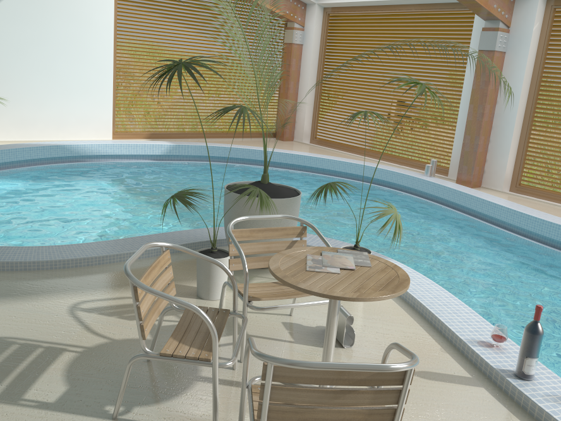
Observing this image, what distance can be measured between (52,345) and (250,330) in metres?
1.20

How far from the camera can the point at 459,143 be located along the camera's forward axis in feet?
31.9

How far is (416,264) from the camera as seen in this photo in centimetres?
604

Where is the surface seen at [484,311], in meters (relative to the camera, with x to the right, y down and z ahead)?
(1.79, 0.89, 4.95)

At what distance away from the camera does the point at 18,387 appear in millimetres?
2797

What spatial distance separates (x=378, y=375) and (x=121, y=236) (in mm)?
4574

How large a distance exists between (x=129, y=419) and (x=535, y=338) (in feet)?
7.19

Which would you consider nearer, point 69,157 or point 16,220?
point 16,220

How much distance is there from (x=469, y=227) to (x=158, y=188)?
14.9 feet

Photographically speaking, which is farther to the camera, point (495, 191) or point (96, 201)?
point (495, 191)

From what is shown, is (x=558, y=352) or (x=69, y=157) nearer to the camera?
(x=558, y=352)

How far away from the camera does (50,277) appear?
415 cm

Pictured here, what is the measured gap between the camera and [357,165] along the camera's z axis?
406 inches

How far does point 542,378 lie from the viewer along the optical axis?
3.22 meters

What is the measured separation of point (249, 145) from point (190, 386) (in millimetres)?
9189

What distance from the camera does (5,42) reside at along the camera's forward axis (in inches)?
364

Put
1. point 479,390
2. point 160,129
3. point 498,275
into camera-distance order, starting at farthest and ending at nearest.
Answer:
point 160,129
point 498,275
point 479,390

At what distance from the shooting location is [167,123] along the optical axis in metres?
18.3

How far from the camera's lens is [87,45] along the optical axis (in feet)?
33.0

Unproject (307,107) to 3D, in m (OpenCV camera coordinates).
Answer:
(0.63, -2.34, 12.80)

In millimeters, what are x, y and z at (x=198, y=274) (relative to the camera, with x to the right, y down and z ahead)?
(-593, 457, 4021)

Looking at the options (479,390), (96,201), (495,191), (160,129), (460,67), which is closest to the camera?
(479,390)

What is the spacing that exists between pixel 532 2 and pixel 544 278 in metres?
4.73
